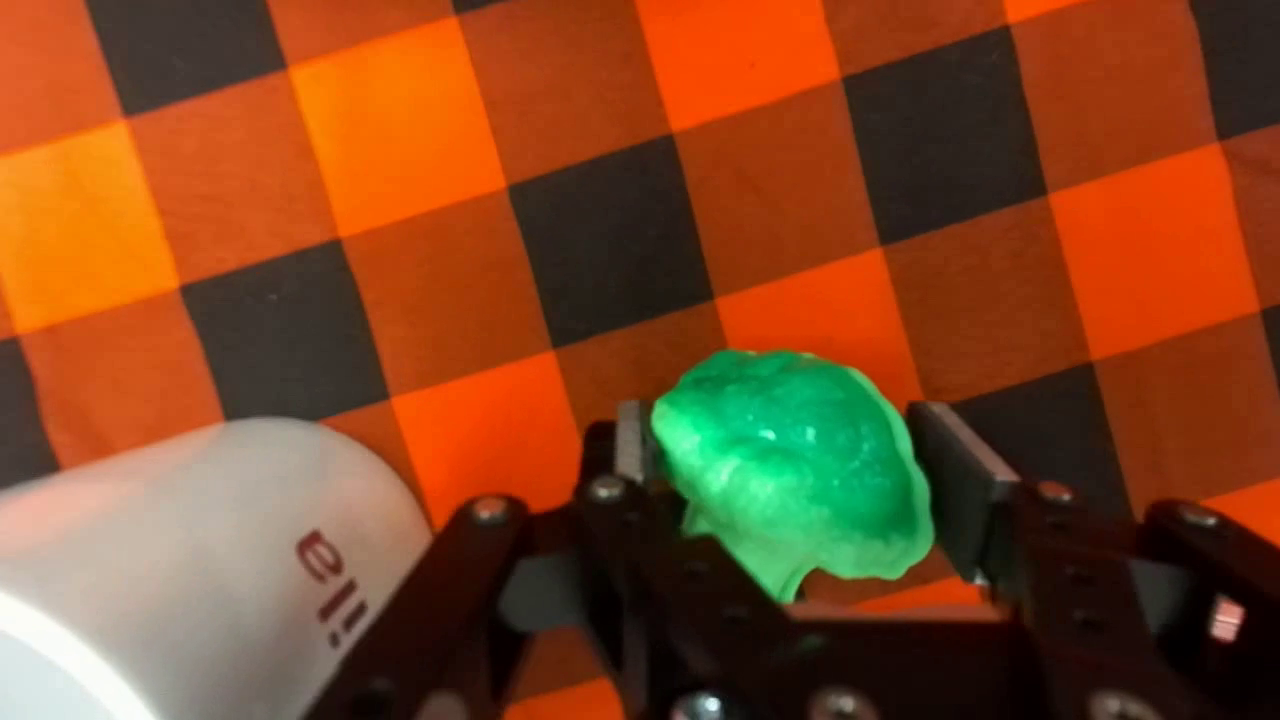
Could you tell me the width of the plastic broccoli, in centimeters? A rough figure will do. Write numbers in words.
Four centimetres
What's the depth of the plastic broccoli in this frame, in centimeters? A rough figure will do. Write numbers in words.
Thirteen centimetres
